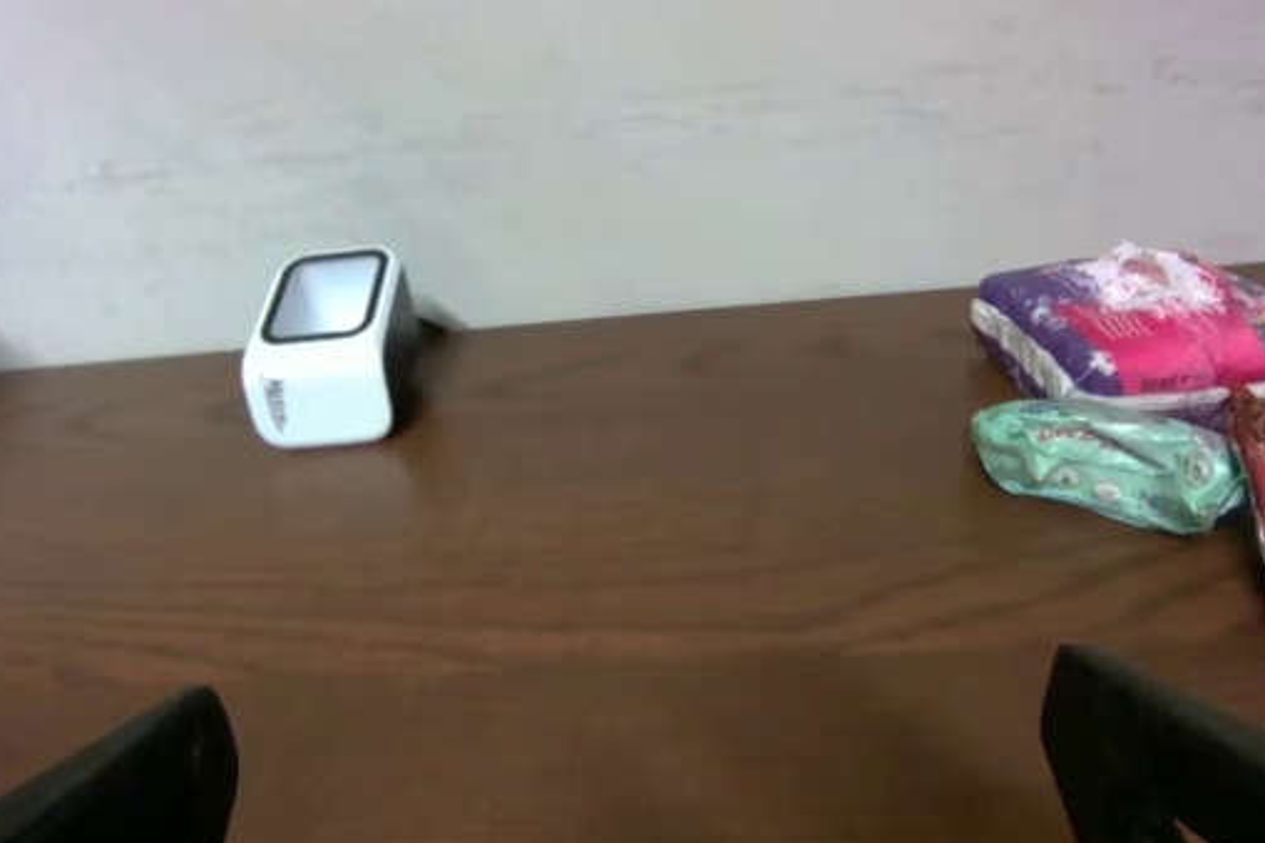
(1) How wide should I open the fingers to get around the green packet at [1132, 463]? Report lengths in centimeters. Answer in JSON.
Solution: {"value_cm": 4.7}
